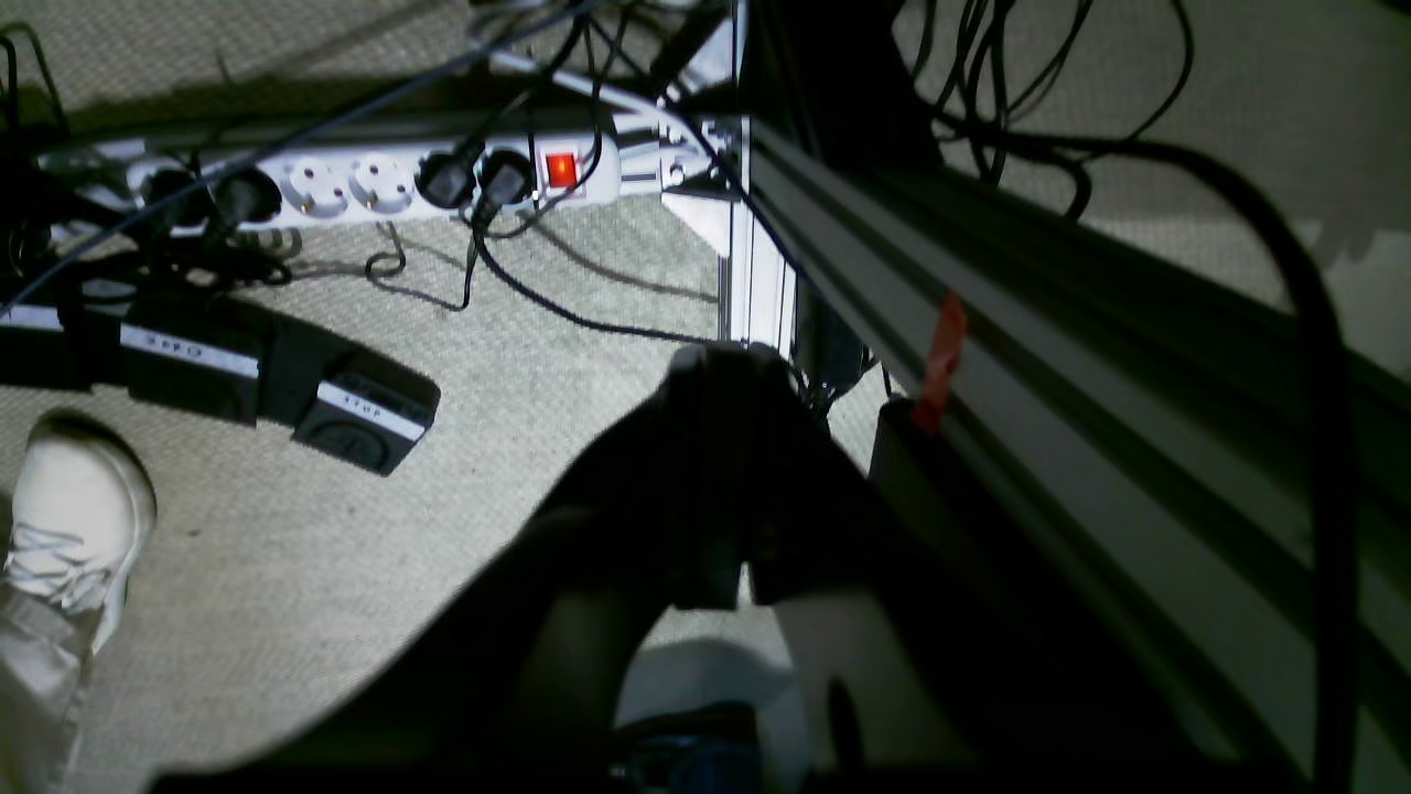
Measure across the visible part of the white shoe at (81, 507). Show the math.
Real span ~ 17.8 cm
Endpoints: (49, 601), (108, 432)
Span in pixels = sqrt((108 - 49)**2 + (601 - 432)**2) = 179 px
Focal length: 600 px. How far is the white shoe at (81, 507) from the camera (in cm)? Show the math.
Depth = focal length * real span / span in pixels = 600 * 17.8 / 179 = 59.7 cm
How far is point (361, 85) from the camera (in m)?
0.459
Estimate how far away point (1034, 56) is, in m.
0.559
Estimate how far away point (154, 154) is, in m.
0.394
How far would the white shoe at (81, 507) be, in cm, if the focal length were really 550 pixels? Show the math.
Depth = focal length * real span / span in pixels = 550 * 17.8 / 179 = 54.7 cm
